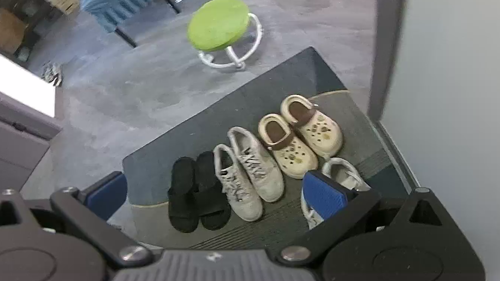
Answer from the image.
Taking the black slide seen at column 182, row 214 as the fixed target, in which direction, right or left, must the white shoe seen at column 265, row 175 travel within the frame? left
Is the 0.19 m opening of the gripper too small for the white sneaker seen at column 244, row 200? Return a boolean. False
Tell me the move, in the camera's own directions (left/right, up/down, forward/back), that brings the white sneaker seen at column 244, row 200 to where the white shoe seen at column 265, row 175 is. Use metres. Count left and down and forward as positive. (-0.066, -0.079, 0.010)
